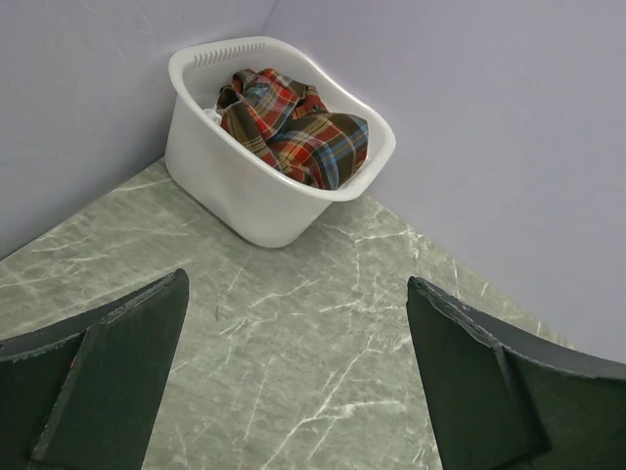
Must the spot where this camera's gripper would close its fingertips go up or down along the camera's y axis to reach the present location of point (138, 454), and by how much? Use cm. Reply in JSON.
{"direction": "down", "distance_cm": 4.5}

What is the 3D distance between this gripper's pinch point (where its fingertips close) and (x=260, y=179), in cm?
30.9

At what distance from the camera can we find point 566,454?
0.061 meters

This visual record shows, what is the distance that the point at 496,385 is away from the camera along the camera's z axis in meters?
0.078

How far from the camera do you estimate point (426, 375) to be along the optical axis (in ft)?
0.404

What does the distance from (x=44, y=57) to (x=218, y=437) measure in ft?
1.197

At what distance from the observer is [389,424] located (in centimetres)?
47.2

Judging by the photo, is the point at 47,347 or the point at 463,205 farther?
the point at 463,205

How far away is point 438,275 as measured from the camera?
735 mm

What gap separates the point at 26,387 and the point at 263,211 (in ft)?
1.365

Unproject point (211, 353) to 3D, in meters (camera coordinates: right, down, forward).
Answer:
(-0.108, 0.126, 0.415)

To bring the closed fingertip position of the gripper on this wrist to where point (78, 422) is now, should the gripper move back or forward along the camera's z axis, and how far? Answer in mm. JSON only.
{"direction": "back", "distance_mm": 68}

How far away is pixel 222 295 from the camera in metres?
0.467

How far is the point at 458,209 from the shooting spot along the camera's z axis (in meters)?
0.748

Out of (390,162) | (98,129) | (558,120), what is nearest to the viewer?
(98,129)

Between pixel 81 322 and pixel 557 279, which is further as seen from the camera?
pixel 557 279

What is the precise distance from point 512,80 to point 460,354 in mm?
645

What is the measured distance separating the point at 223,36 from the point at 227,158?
0.232 m

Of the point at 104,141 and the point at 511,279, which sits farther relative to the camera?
the point at 511,279

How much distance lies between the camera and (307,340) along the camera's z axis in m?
0.489

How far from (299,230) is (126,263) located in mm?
219

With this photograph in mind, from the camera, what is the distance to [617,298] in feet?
2.449

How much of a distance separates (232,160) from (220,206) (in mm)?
87

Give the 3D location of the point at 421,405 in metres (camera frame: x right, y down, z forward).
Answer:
(0.148, 0.228, 0.515)

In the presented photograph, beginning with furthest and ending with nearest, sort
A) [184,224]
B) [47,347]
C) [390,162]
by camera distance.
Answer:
[390,162] → [184,224] → [47,347]

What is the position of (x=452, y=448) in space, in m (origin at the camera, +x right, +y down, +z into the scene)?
(0.038, 0.056, 0.101)

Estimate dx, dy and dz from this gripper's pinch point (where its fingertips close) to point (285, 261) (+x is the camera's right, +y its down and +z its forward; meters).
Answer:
(-0.032, 0.017, 0.404)
